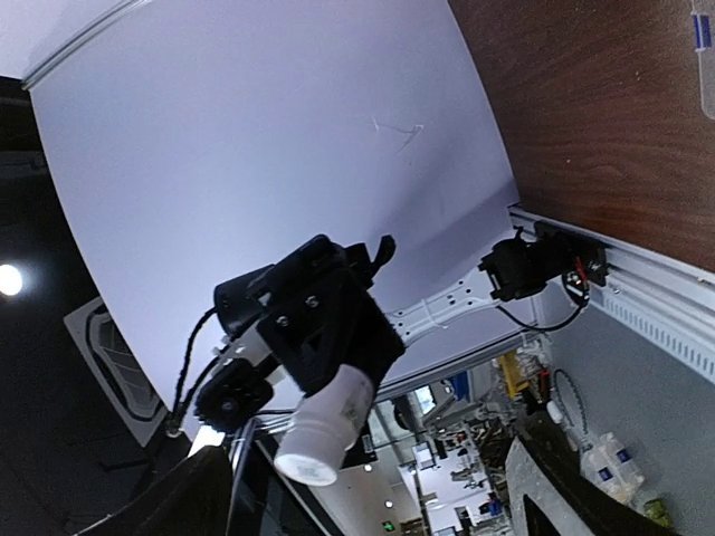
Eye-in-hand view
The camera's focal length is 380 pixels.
- For my depth test, please say which of the point at column 210, row 469 and the point at column 236, row 388 is the farther object.
- the point at column 236, row 388
- Can you tell if the point at column 323, row 109 is closer to the camera than the point at column 619, row 223? True or false?
- False.
- What is the true 3D distance from the point at column 323, row 109 to the point at column 203, row 248? I need it in centimeters. No need to be exact.
- My estimate is 37 cm.
- closer one? the point at column 175, row 216 / the point at column 544, row 285
- The point at column 544, row 285 is in front.
- Tell me how far into the scene the point at column 203, row 248 sits, measured from the camera. I need it in centimeters. No need to be exact.
- Looks like 73 cm.
- what is distance between the point at column 236, row 388 and the point at column 175, row 216
I need it in centimeters. No need to be exact.
- Around 60 cm.
- Find the distance between the point at column 619, row 223 and the point at column 544, row 285. I need it in centimeters. No need to be exact.
- 16 cm or so.
